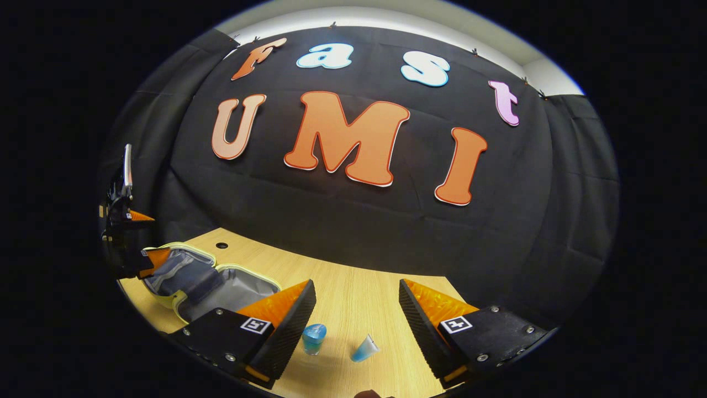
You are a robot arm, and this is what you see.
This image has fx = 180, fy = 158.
Give an estimate of the distance between point (254, 134) and point (241, 202). I need it in cm.
Answer:
30.5
Give an estimate of the distance between point (236, 316) and point (212, 231). I need it in cm.
Answer:
80.3
Give an estimate of the distance between point (323, 162) and point (409, 166). I need it in cm.
Answer:
26.6
Compute the depth of point (323, 162) in camera coordinates. I need it in cm.
Answer:
53.7
What's the camera's distance to point (236, 316)? I need it in cm.
Answer:
6.3
Could you estimate how far point (254, 134) is from the camera? I need it in cm.
Answer:
52.7
How far off is point (241, 202) from whoever took this picture? I need it in cm.
Answer:
60.1
In this picture, how far from the camera is point (409, 166)? I need it in cm.
Answer:
52.8
